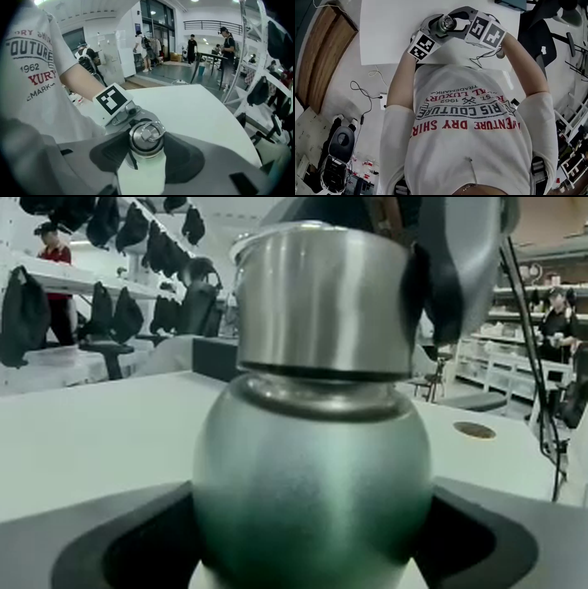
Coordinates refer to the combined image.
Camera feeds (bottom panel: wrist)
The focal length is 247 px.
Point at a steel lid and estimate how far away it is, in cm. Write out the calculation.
Position in the image: (326, 300)
Opposite edges: (321, 376), (336, 225)
Size in pixels = √((336 - 321)² + (376 - 225)²) = 152 px
True size ≈ 3.6 cm
Distance from the camera = focal length · true size / size in pixels = 247 · 3.6 / 152 = 5.9 cm
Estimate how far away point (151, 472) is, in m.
0.17
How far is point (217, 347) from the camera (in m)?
0.44
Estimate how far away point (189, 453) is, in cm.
21.1
